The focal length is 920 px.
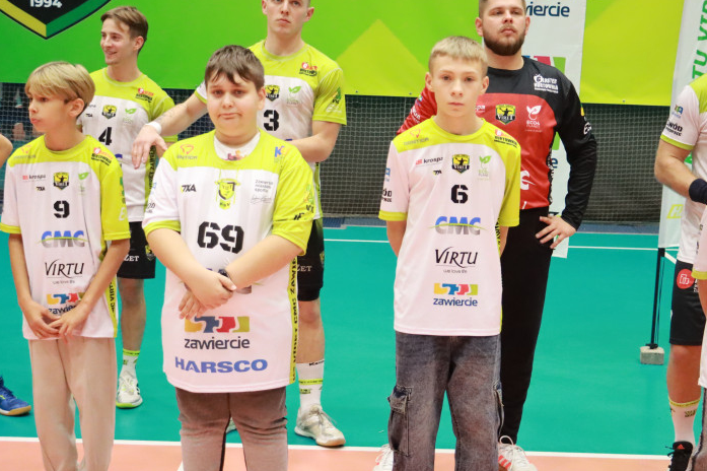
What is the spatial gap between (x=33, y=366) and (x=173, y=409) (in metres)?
1.58

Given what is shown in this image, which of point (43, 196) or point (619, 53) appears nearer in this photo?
point (43, 196)

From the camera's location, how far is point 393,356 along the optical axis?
19.9ft

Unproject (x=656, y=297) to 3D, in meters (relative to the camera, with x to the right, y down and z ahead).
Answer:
(1.99, 0.41, 5.91)

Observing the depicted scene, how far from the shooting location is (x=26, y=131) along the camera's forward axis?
1037cm

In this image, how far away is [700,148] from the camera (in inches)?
161

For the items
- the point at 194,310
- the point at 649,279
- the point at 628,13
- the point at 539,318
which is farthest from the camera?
the point at 628,13

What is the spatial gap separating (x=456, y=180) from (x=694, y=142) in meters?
1.40

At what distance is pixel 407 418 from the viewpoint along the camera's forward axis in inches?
132

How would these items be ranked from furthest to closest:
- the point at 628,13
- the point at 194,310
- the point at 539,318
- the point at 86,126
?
the point at 628,13 > the point at 86,126 > the point at 539,318 > the point at 194,310

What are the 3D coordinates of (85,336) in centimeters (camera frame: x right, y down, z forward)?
(-103, 39, 357)

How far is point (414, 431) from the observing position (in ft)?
11.0

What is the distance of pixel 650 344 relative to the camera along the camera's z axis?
604 cm

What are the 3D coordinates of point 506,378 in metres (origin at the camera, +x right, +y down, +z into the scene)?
(0.71, 0.66, 4.20)

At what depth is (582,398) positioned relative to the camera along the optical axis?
5.40 meters

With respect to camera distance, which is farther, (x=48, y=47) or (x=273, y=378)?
(x=48, y=47)

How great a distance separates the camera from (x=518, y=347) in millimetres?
4159

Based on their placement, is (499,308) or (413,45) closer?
(499,308)

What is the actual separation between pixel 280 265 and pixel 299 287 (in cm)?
148

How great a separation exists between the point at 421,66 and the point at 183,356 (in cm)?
707

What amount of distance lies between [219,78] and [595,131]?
7.57m

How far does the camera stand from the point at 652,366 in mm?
5976

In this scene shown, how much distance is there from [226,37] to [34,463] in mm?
6393
